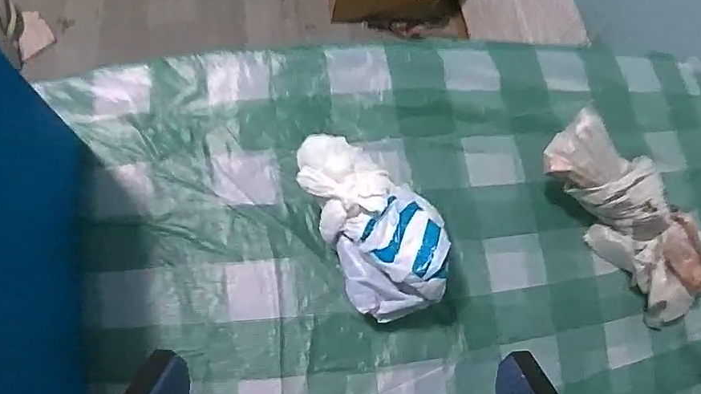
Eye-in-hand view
> width check, the knotted plastic bag @ (389, 239) vs 3 in: is it wider
Reply YES or NO.
NO.
> How long does the knotted plastic bag @ (389, 239) measure from end to end (inches)?
3.5 in.
> Let me check the distance from the box @ (353, 0) to the knotted plastic bag @ (389, 239). In inches, please.
38.2 in.
> I need to know which of the box @ (353, 0) and the knotted plastic bag @ (389, 239) is farther from the camera.
The box.
